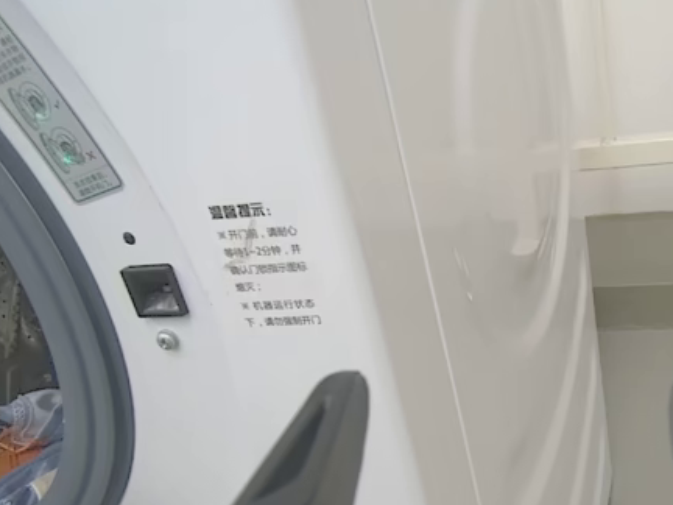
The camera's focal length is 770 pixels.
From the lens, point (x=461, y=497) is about 32 centimeters away.
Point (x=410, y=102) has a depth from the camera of 29 centimeters.
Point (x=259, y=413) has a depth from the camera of 30 centimeters.
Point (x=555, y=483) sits 49 centimeters from the camera.
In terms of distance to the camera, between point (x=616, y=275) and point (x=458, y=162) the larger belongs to point (x=616, y=275).
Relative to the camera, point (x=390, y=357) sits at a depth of 26 centimeters.
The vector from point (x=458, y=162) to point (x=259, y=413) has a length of 13 centimeters.
